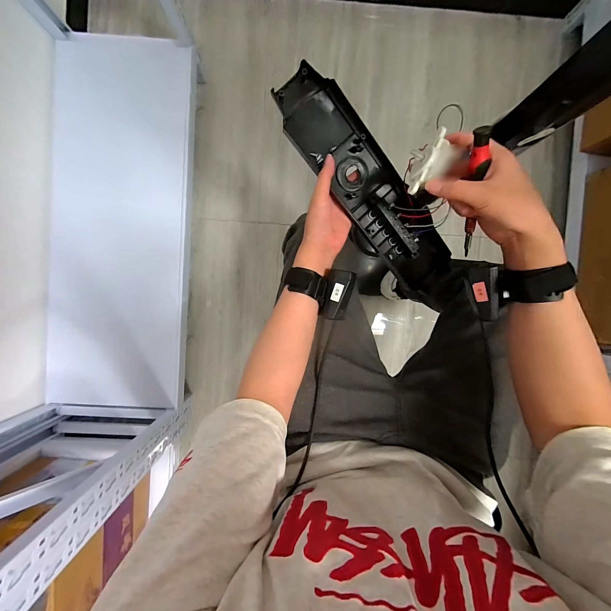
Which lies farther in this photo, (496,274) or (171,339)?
(171,339)

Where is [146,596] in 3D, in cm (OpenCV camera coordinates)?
(-9.8, 17.9, 16.7)

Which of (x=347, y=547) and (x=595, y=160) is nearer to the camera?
(x=347, y=547)

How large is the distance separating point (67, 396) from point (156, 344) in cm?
33.5

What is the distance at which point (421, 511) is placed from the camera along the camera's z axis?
28.5cm

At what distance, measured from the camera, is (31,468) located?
34.01 inches

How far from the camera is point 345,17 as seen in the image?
96.2 cm

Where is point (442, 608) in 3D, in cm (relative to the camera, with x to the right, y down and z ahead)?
(10.2, 22.6, 20.3)

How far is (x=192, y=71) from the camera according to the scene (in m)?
0.838

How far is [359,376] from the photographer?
0.440m

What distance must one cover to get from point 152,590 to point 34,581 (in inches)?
17.62

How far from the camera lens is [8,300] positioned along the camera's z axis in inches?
31.64

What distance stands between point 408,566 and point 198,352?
86.4cm

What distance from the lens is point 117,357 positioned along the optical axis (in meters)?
0.841

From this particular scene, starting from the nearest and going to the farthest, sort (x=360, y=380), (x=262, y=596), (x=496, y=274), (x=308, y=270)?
(x=262, y=596) → (x=496, y=274) → (x=308, y=270) → (x=360, y=380)

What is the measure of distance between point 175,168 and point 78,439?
3.039 ft

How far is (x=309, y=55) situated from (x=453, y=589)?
53.88 inches

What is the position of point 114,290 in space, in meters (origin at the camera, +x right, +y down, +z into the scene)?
(-0.578, -0.045, 0.824)

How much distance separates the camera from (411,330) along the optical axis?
0.972 m

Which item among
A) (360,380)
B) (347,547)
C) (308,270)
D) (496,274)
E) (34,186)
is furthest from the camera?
(34,186)

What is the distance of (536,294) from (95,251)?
3.403ft

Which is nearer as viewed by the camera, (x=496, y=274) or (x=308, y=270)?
(x=496, y=274)

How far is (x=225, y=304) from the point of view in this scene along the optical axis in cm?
97.5
